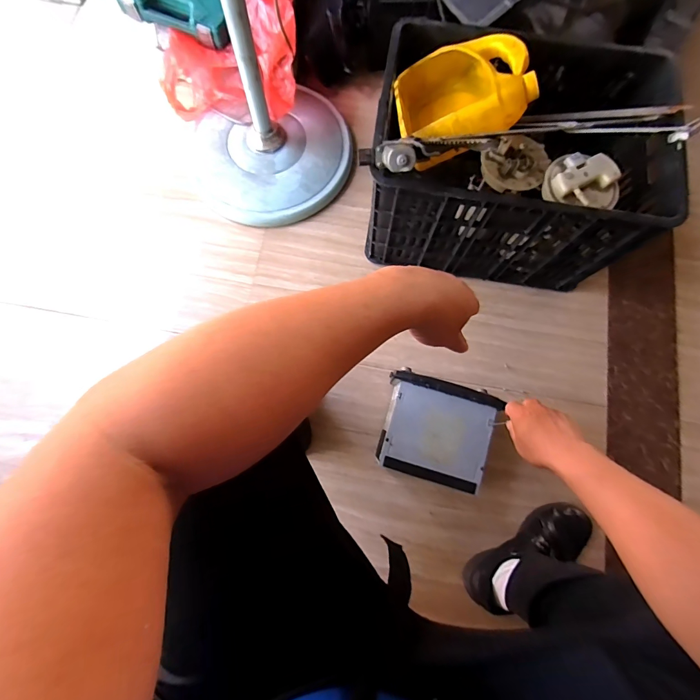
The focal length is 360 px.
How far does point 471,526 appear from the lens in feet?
2.361

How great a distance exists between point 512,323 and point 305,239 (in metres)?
0.512

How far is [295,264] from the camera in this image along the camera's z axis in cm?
84.4

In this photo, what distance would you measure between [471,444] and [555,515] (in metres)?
0.238

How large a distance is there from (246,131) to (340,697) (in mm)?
1019

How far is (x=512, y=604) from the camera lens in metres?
0.593

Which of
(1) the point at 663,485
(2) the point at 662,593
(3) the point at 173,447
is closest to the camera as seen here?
(3) the point at 173,447

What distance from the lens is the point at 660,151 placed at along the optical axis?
621 mm

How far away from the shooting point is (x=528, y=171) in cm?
63.9

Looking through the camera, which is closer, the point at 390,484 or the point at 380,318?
the point at 380,318

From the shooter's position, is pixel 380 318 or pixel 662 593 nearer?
pixel 380 318

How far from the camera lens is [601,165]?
1.935 feet

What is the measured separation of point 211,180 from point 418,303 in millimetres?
814

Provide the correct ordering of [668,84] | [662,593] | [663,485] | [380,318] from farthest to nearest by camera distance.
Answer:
[663,485] → [668,84] → [662,593] → [380,318]

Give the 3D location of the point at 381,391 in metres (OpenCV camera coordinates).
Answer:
(0.068, 0.089, 0.779)

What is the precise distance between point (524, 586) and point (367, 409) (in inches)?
15.78

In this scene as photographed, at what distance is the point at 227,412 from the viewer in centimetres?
19.9

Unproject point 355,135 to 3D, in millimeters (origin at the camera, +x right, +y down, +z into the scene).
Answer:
(14, -540, 917)

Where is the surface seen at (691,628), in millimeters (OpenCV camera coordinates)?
(271, 221, 289)

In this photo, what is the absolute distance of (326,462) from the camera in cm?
73.9

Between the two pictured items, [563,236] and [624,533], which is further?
[563,236]

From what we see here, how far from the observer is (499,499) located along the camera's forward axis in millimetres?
723

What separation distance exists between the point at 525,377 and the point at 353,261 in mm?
462
